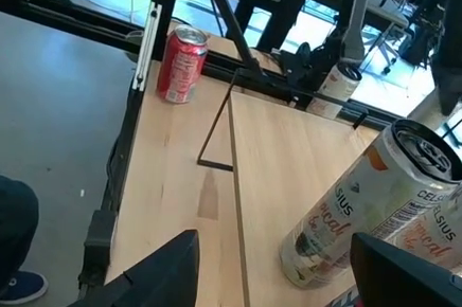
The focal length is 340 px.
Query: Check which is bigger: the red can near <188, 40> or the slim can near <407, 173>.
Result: The slim can
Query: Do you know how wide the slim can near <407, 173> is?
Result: ~5 cm
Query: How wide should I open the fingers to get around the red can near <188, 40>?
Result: ~6 cm
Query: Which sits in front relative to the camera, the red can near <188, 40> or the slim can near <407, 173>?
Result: The slim can
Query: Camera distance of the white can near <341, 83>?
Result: ~62 cm
